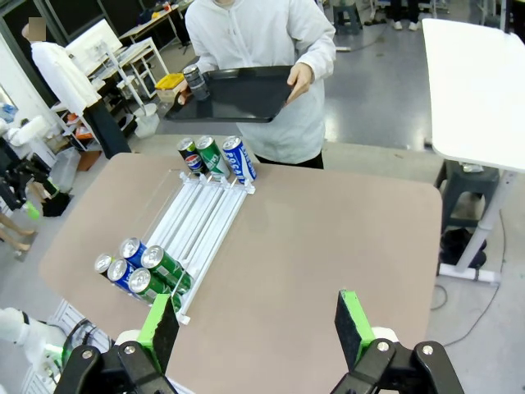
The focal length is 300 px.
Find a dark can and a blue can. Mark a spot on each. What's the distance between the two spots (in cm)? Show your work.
Dark can: at (186, 147), depth ≈ 78.4 cm
Blue can: at (132, 248), depth ≈ 57.2 cm
Gap in the image plane ≈ 25.4 cm
Depth gap = 78.4 - 57.2 = 21.2 cm
Straight-line distance = sqrt(gap in the image plane^2 + depth gap^2) = sqrt(25.4^2 + 21.2^2) = 33.1 cm
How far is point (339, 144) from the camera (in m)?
2.120
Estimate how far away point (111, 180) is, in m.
1.019
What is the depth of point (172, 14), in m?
4.258
